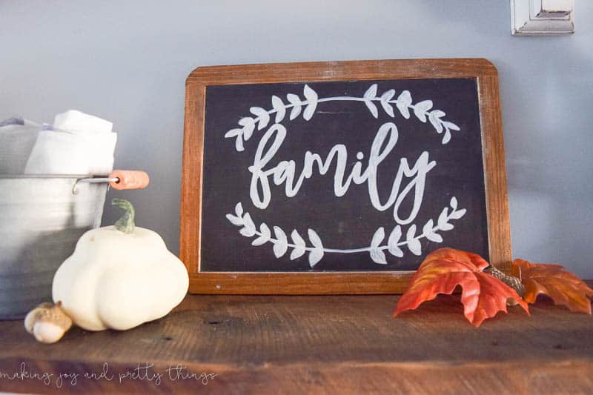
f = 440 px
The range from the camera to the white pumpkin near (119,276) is 14.2 inches.
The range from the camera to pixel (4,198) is 15.4 inches.
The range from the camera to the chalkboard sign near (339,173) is 19.7 inches.
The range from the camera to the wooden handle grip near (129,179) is 17.1 inches.
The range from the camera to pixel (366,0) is 21.8 inches.
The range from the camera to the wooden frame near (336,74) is 20.2 inches.
